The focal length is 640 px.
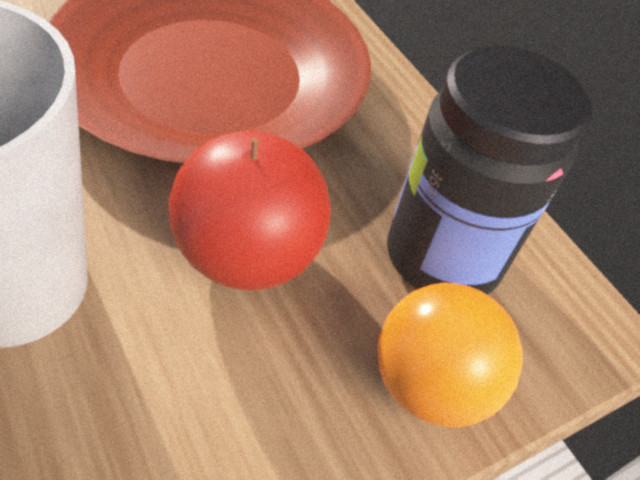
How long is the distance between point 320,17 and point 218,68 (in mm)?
77

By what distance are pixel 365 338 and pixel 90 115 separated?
0.182 meters

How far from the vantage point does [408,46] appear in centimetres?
103.5

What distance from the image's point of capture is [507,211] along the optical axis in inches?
9.92

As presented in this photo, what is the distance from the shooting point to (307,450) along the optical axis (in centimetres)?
25.7

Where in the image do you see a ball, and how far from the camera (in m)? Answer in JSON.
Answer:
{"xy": [450, 355], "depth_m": 0.232}

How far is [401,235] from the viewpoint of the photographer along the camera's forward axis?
0.972 ft

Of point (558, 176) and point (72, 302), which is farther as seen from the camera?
point (72, 302)

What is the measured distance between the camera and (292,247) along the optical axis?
0.860 ft

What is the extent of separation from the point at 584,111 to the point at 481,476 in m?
0.149

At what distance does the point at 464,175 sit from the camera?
0.244 meters

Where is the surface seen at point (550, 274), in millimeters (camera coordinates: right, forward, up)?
(118, 328, -18)

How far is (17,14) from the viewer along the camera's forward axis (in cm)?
22.2

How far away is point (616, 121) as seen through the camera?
729mm

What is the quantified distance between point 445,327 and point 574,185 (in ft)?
2.128

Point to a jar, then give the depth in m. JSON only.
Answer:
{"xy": [486, 166], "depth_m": 0.239}

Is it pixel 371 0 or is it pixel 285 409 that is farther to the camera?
pixel 371 0

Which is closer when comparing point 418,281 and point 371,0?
point 418,281

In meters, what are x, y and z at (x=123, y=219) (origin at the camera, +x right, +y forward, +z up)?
(-0.097, 0.316, 0.010)
